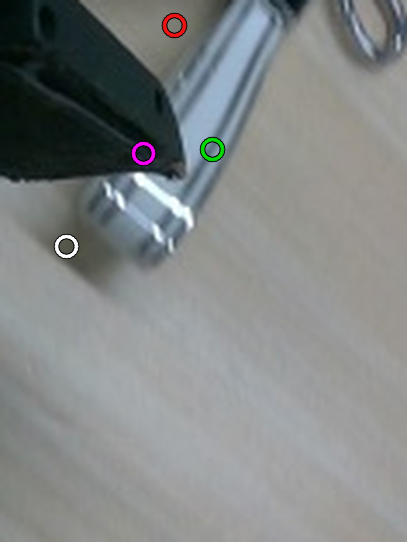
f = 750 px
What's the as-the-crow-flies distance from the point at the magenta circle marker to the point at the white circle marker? 64 millimetres.
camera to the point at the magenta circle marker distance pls 94 millimetres.
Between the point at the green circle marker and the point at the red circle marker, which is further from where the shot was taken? The point at the red circle marker.
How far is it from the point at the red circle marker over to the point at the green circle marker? 41 millimetres.
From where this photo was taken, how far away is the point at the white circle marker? 153 millimetres.
